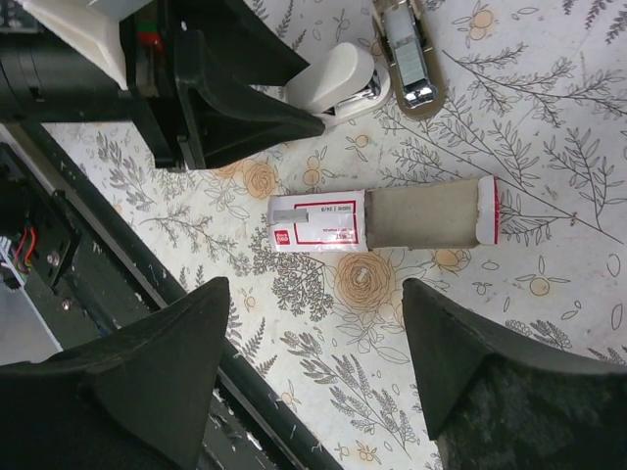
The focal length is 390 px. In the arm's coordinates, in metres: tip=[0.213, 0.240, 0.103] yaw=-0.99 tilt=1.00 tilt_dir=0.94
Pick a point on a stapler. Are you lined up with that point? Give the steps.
Stapler: at (404, 38)
Spot straight below the gripper: (393, 274)
Error right in the picture ~ 0.016 m
Error up in the picture ~ 0.133 m
Picture right, in the arm's axes = (cos(yaw), sin(yaw)) = (cos(-0.99), sin(-0.99)) = (0.549, -0.836)
Picture up, in the arm's axes = (-sin(yaw), cos(yaw)) = (0.836, 0.549)
Move = error right * picture right + error up * picture up = 0.016 * (0.549, -0.836) + 0.133 * (0.836, 0.549) = (0.120, 0.060) m
Target = tip + move = (0.213, 0.240) + (0.120, 0.060) = (0.333, 0.300) m
Distance to move = sqrt(0.120**2 + 0.060**2) = 0.134 m
Lined up (within 0.02 m)? 0.134 >= 0.02, so no
